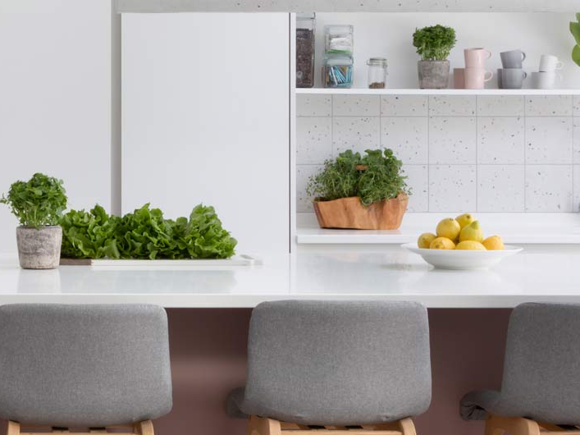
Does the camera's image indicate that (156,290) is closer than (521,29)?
Yes

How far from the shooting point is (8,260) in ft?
12.7

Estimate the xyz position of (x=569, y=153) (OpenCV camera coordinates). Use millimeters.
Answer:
(1298, -293, 6134)

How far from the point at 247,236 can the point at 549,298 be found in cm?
239

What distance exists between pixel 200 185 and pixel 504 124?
5.40 ft

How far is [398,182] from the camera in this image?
5.65 metres

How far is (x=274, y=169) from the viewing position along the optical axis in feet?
17.3

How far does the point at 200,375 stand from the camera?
3.20 metres

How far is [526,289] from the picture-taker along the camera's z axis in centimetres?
314

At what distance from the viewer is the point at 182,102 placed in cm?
521

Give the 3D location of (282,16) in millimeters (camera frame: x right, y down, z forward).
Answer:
(-35, -814, 5244)

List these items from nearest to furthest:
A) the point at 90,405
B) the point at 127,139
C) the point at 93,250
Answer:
the point at 90,405
the point at 93,250
the point at 127,139

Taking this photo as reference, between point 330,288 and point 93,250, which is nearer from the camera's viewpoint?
point 330,288

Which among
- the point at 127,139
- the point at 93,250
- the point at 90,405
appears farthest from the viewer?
the point at 127,139

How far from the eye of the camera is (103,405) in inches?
108

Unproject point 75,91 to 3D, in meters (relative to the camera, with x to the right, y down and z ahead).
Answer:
(-0.87, -0.52, 5.16)

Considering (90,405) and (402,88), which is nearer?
(90,405)

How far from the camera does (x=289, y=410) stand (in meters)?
2.81

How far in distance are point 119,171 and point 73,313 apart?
100 inches

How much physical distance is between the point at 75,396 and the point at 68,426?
17 centimetres

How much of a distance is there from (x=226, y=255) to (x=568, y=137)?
285cm

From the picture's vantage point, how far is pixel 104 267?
3.66 meters

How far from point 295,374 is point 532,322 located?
55 centimetres
